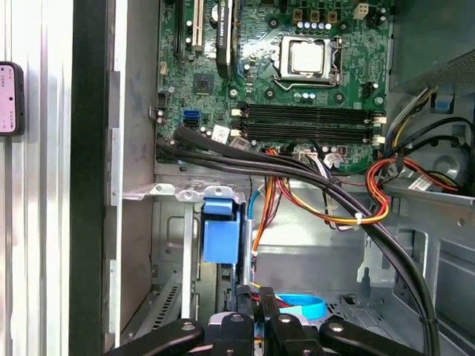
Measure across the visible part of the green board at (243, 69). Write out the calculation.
Real span ~ 24.3 cm
Edge pixels: (159, 69), (386, 69)
Apparent span = 386 - 159 = 227 px
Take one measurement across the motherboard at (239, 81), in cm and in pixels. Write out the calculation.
Real span ~ 24.5 cm
Edge pixels: (158, 79), (385, 86)
Apparent span = sqrt((385 - 158)**2 + (86 - 79)**2) = 227 px
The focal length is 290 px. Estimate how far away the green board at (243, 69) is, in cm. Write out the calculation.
Distance from the camera = focal length * real span / apparent span = 290 * 24.3 / 227 = 31.0 cm
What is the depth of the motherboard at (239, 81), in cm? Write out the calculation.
Distance from the camera = focal length * real span / apparent span = 290 * 24.5 / 227 = 31.3 cm
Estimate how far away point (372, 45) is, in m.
0.31
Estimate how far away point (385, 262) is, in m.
0.28
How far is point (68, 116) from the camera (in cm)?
33.2
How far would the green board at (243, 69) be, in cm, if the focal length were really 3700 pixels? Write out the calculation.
Distance from the camera = focal length * real span / apparent span = 3700 * 24.3 / 227 = 396.1 cm
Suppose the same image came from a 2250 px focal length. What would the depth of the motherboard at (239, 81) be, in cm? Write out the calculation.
Distance from the camera = focal length * real span / apparent span = 2250 * 24.5 / 227 = 242.8 cm
